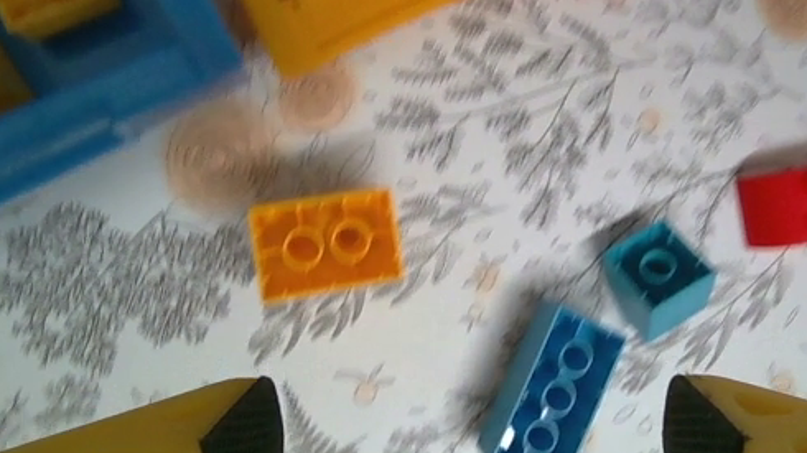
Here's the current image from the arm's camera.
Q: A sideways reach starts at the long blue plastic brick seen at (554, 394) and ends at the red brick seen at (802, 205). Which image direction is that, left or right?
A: Right
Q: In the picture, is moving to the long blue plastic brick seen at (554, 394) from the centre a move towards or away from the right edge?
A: Towards
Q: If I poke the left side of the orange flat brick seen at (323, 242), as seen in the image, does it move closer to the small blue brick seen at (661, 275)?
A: Yes
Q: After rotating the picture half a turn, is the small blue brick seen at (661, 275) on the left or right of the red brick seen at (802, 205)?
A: Right
